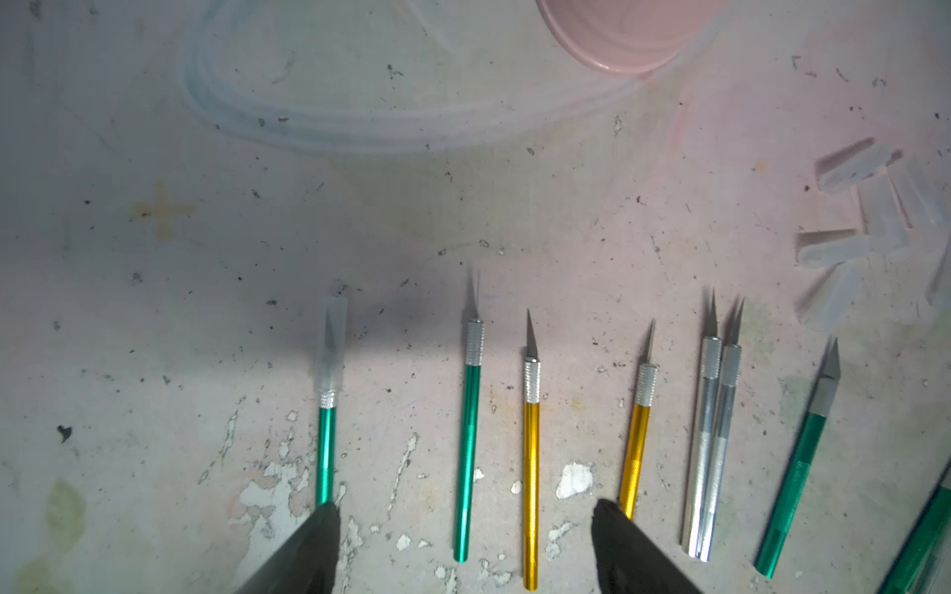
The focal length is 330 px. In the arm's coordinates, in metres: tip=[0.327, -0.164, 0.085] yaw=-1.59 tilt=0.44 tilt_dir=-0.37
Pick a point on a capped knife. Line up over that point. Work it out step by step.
Capped knife: at (326, 438)
Going straight down, the gripper lands at: (443, 416)
Offset right in the image ≈ -0.055 m
Offset up in the image ≈ -0.005 m
Image right, in the arm's axes = (cos(yaw), sin(yaw)) = (cos(-1.59), sin(-1.59)) = (-0.019, -1.000)
Image up, in the arm's axes = (-sin(yaw), cos(yaw)) = (1.000, -0.019)
Move = offset right × image right + offset up × image up = -0.055 × (-0.019, -1.000) + (-0.005) × (1.000, -0.019) = (-0.004, 0.055) m
New position = tip + move = (0.327, -0.164) + (-0.004, 0.055) = (0.323, -0.109) m
Length of the move = √((-0.004)² + 0.055²) = 0.055 m
Lined up to begin with (within 0.02 m)? 0.055 ≥ 0.02, so no
